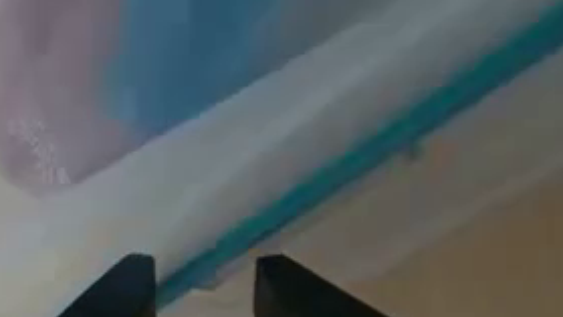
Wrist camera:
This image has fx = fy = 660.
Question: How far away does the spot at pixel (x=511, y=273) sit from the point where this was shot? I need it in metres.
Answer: 0.165

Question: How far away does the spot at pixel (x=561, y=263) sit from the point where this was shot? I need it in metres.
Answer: 0.160

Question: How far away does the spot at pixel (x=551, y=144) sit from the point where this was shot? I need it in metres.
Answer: 0.164

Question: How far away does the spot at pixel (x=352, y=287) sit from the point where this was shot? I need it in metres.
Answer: 0.184

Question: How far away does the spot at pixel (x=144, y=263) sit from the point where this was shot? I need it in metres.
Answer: 0.095

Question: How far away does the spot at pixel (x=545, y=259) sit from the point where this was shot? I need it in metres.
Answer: 0.162

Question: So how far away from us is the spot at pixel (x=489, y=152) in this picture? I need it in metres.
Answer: 0.171

